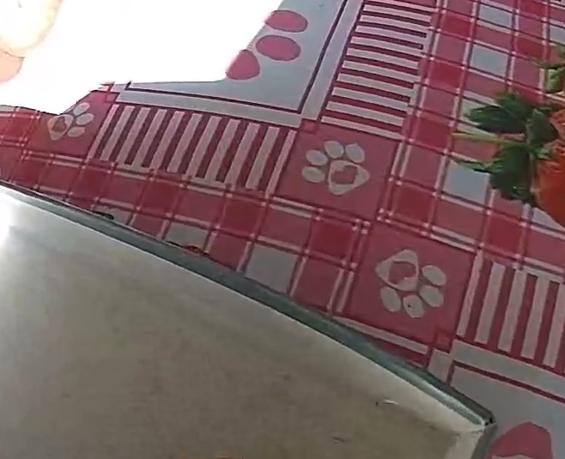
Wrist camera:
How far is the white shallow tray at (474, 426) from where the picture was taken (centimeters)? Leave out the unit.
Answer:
9.3
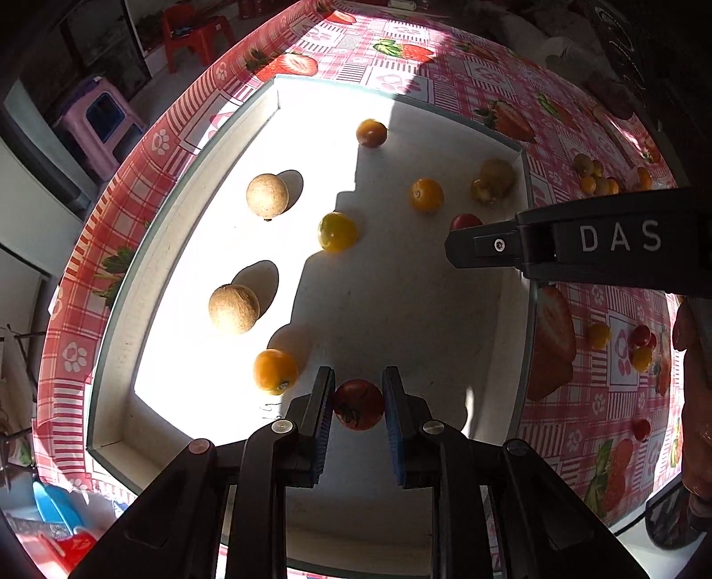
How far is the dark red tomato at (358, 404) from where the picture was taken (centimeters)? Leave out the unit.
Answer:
10.8
